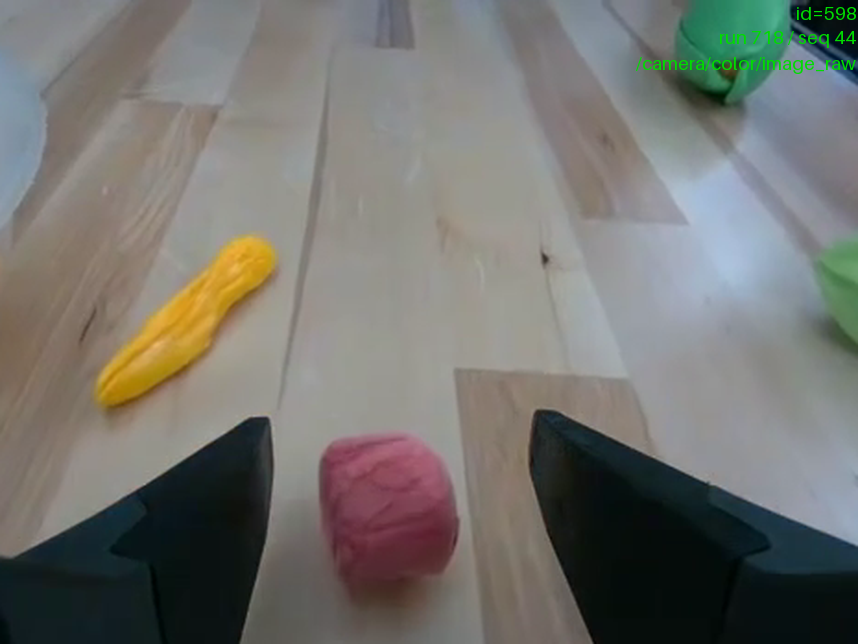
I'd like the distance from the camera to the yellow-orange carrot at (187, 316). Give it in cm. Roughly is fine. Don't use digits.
Sixteen centimetres.

